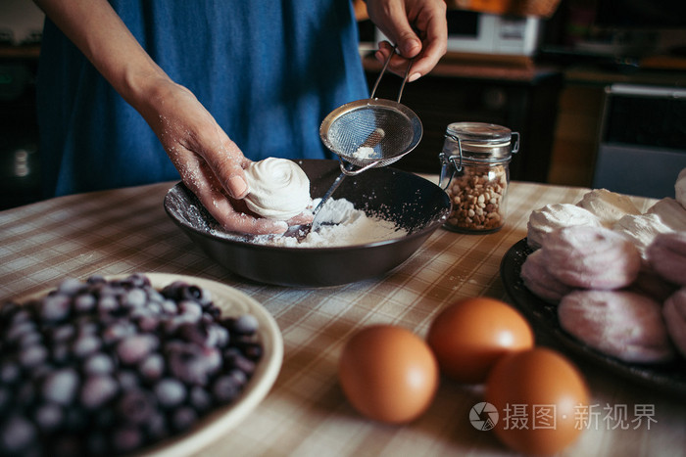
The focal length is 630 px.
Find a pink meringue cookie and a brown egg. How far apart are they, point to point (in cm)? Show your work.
Pink meringue cookie: at (617, 324), depth ~ 36.7 cm
Brown egg: at (476, 337), depth ~ 36.3 cm
Offset in the image plane ~ 8.4 cm
Depth offset = 36.7 - 36.3 = 0.4 cm
Total distance = sqrt(offset in the image plane**2 + depth offset**2) = sqrt(8.4**2 + 0.4**2) = 8.4 cm
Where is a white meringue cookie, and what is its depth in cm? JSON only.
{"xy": [556, 221], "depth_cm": 48.0}
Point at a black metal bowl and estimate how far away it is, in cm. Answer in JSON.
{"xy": [325, 261], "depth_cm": 44.0}
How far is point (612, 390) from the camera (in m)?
0.386
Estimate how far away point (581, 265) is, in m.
0.394
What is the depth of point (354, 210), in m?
0.611
